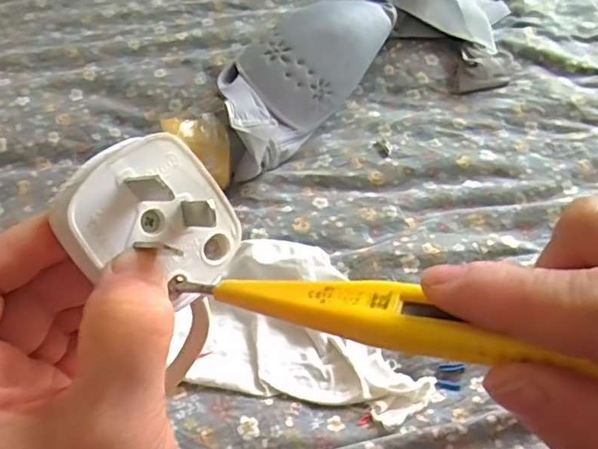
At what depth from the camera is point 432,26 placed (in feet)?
1.721

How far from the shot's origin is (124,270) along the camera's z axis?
0.541ft

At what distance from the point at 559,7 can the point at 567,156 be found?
24.6cm

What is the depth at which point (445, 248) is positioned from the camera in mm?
396

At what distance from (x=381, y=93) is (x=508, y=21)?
177mm

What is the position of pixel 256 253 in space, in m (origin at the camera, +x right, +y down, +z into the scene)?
(-0.028, 0.019, 0.385)

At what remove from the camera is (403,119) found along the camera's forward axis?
1.593 ft

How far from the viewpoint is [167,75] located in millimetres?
522

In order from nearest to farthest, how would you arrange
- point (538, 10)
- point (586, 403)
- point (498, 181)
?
point (586, 403) < point (498, 181) < point (538, 10)

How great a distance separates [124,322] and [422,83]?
16.90 inches

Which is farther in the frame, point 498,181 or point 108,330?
point 498,181

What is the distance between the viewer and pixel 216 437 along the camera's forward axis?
323 mm

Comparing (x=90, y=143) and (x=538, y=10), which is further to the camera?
(x=538, y=10)

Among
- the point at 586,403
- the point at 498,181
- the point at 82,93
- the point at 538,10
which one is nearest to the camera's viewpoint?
the point at 586,403

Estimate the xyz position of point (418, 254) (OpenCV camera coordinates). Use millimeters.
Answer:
(80, 20, 392)

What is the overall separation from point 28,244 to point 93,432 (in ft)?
0.208

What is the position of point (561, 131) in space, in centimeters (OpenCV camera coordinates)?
(21.7, -7.7, 47.5)

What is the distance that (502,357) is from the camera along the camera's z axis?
0.474ft

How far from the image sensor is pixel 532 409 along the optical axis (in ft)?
0.448

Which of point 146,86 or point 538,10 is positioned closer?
point 146,86

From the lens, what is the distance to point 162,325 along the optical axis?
0.155m

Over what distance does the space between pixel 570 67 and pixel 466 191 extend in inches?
7.24

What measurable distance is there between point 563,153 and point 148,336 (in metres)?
0.401
